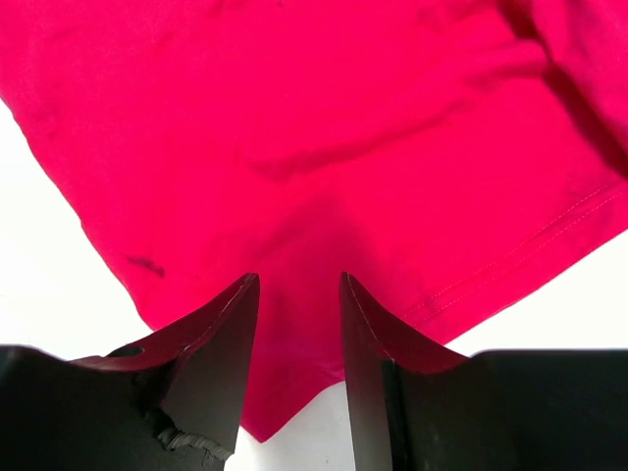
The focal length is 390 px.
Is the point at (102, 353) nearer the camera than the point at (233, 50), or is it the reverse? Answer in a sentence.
Of the two, the point at (102, 353) and the point at (233, 50), the one nearest the camera is the point at (233, 50).
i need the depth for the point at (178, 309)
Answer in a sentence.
From where the picture was taken, the point at (178, 309) is about 20.7 centimetres away.
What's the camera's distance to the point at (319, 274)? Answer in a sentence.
Looking through the camera, the point at (319, 274) is about 19.8 centimetres away.
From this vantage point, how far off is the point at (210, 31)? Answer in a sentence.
The distance from the camera to the point at (210, 31) is 19.1 centimetres.
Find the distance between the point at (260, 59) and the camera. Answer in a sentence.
The point at (260, 59) is at a depth of 19.0 centimetres.
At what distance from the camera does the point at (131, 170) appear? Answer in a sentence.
The camera is separated from the point at (131, 170) by 20.1 centimetres.
